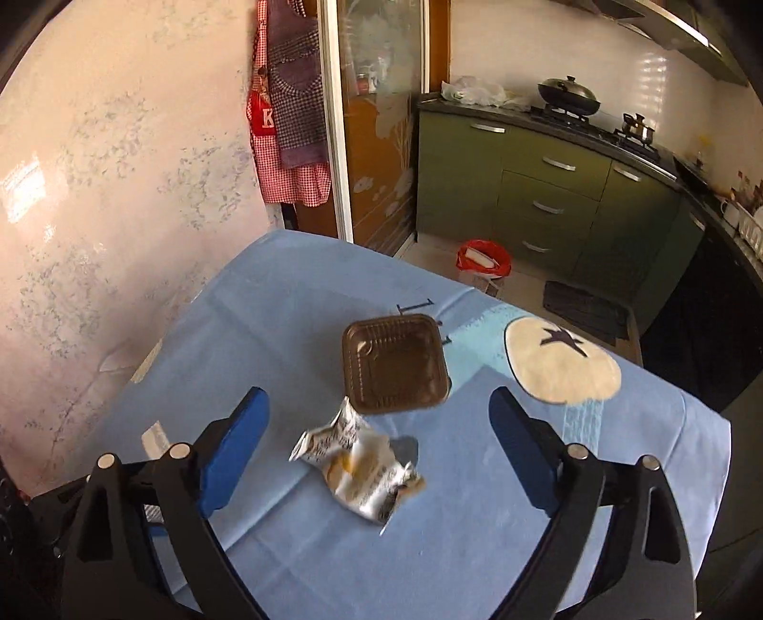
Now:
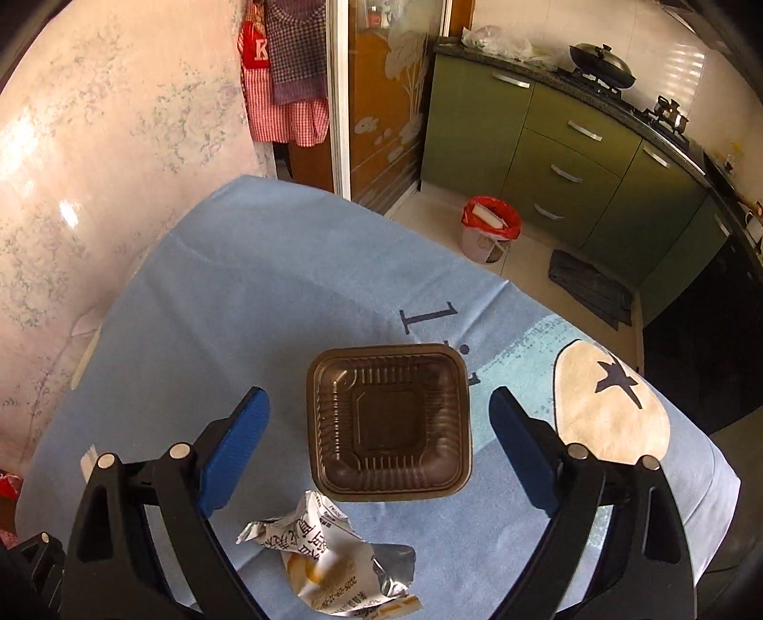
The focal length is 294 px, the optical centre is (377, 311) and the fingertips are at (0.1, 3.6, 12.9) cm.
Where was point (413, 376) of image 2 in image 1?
[407, 337]
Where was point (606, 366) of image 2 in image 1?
[551, 332]
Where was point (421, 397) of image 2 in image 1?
[415, 354]
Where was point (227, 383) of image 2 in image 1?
[281, 361]
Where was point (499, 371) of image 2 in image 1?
[464, 334]
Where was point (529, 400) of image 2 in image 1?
[487, 350]
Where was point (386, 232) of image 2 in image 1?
[385, 263]
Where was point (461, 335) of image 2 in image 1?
[437, 315]
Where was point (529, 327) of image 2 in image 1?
[485, 310]
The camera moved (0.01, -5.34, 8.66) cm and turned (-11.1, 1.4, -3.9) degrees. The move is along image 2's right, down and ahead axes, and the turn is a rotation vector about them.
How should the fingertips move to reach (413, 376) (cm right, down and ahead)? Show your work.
Match in image 1: (407, 337)
Lens distortion: small
Without the rotation = (407, 337) rotated by (11.1, -1.4, 3.9) degrees = (400, 282)
Disparity in y = 282 − 376 = -94 px
Pixels from centre = 282 − 311 = -29 px
Depth = (focal length × move down − pixels from centre × move ahead) / disparity = (294 × (-5.34) − (-29) × 8.66) / (-94) = (-1569.96 − (-251.14)) / (-94) = -1318.82 / (-94) = 14.0 cm
Right of the camera = (x − centre x) × depth / focal length = (413 − 377) × 14.0 / 294 = 1.7 cm
Down from the camera = (y − centre y) × depth / focal length = (376 − 311) × 14.0 / 294 = 3.1 cm
Offset = (right, down, depth) − fingertips = (1.7, 3.1, 14.0) − (0.1, 3.6, 12.9) = (1.6, -0.5, 1.1) cm
Would the fingertips close on that exact spot? maybe
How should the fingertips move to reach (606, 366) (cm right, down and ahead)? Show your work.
Match in image 1: (551, 332)
Lens distortion: too large to triangulate
Depth by eye ≈ 14.4 cm
Right of the camera ≈ 14.7 cm
Down from the camera ≈ 3.5 cm
Offset = (right, down, depth) − fingertips = (14.7, 3.5, 14.4) − (0.1, 3.6, 12.9) = (14.6, -0.1, 1.5) cm
Would the fingertips close on that exact spot? no
